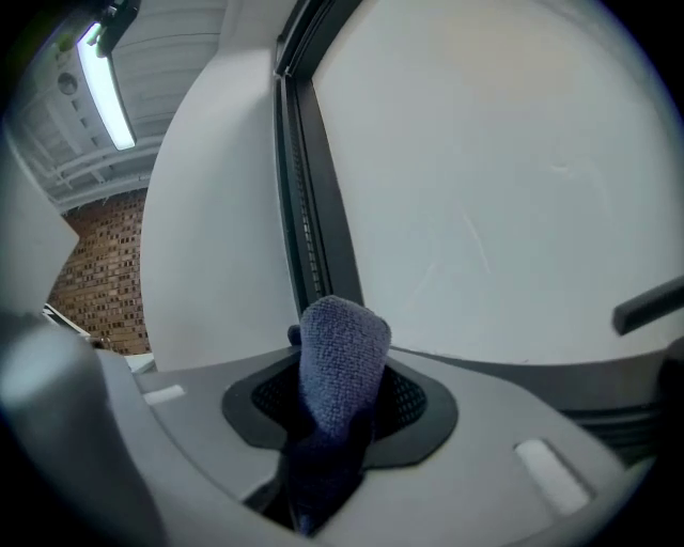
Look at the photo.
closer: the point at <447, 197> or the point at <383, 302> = point at <447, 197>
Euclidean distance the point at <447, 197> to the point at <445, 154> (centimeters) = 4.8
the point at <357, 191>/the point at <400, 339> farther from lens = point at <357, 191>
